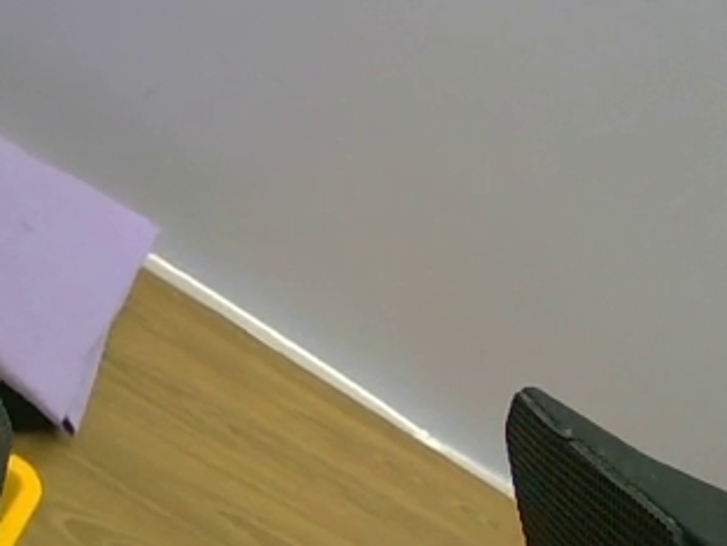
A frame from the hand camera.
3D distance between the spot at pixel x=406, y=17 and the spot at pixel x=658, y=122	0.229 m
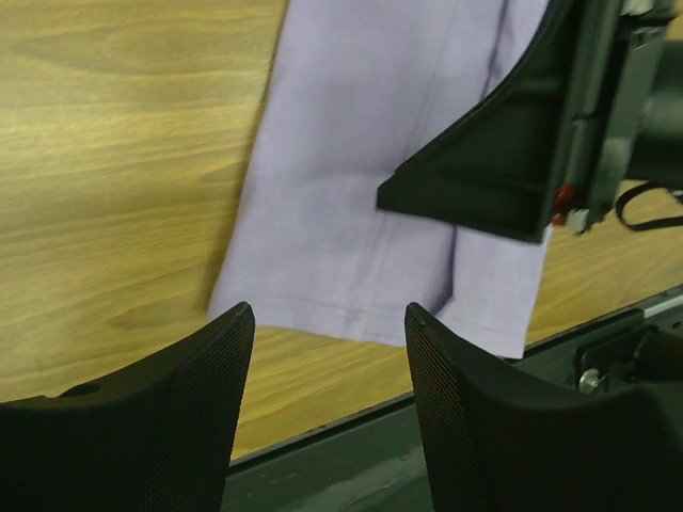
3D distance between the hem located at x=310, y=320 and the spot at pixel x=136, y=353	0.102 m
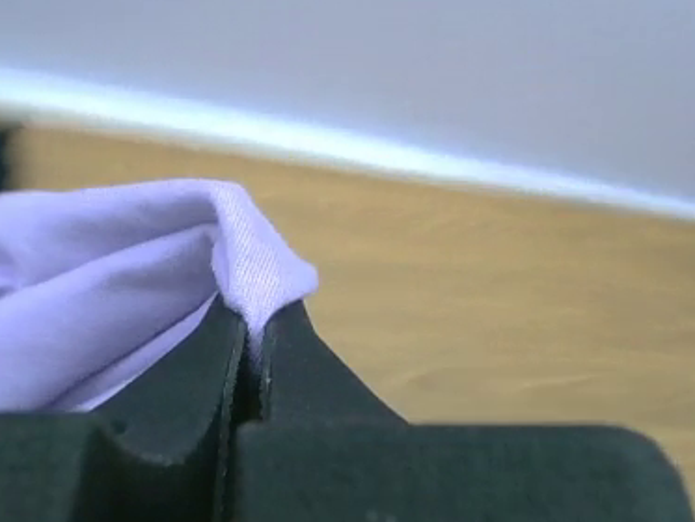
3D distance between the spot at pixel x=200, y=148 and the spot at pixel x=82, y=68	0.139 m
